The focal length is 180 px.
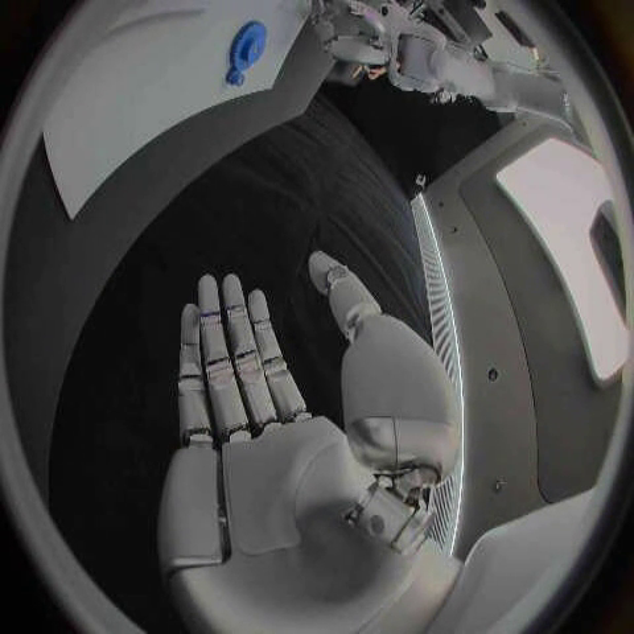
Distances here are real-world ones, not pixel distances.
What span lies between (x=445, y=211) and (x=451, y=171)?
2.434 feet

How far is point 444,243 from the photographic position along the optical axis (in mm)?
1813

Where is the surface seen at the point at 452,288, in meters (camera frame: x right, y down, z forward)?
(1.501, -0.239, 1.548)

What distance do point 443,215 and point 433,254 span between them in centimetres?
55.5

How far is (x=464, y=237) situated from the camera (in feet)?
5.07

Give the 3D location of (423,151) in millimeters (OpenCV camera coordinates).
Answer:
(1714, -2044, 1969)

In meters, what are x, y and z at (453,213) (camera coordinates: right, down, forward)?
(1.884, -1.101, 1.772)

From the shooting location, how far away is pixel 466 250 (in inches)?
58.25

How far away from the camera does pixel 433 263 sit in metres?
1.89

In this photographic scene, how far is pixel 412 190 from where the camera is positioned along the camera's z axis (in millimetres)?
2580

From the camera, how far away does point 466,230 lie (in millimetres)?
1527

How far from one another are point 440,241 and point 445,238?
0.08 meters

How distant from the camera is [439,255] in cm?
184.0

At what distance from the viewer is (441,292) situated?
165.4cm

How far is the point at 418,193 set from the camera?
257.2cm

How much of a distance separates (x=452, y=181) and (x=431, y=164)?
1.414ft
